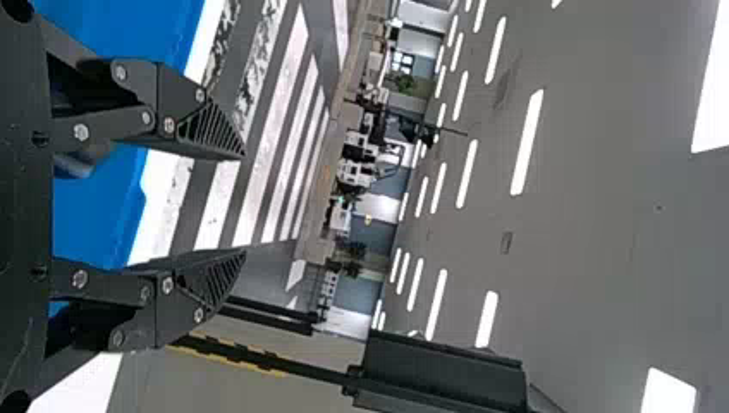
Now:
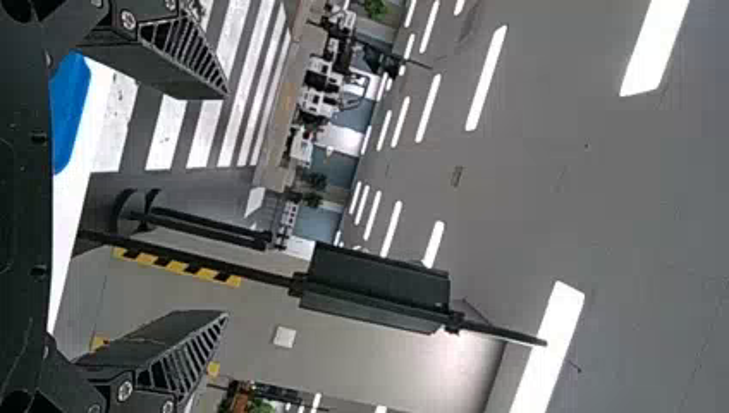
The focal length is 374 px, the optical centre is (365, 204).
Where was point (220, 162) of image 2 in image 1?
[264, 238]
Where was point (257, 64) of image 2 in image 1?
[298, 143]
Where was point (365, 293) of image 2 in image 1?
[428, 390]
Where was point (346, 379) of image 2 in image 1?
out of view
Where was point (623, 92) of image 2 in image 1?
[694, 147]
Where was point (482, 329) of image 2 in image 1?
out of view
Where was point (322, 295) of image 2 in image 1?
[380, 394]
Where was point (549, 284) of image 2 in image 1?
[641, 372]
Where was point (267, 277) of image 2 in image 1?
[318, 373]
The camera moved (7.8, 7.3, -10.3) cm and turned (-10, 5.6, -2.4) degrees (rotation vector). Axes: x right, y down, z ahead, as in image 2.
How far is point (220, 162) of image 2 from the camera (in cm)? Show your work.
Match in image 1: (264, 238)
Lens distortion: small
With the camera's turn undone = (264, 238) rotated by (10, -5.6, 2.4) degrees = (223, 167)
Parallax in y = 167 − 162 = 5 px, too small to triangulate
Estimated depth ≈ 398.8 cm
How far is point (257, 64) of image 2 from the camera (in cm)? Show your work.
Match in image 1: (298, 143)
Lens distortion: small
With the camera's turn undone = (298, 143) rotated by (10, -5.6, 2.4) degrees = (260, 67)
Parallax in x = 260 − 257 = 3 px, too small to triangulate
Estimated depth ≈ 433.7 cm
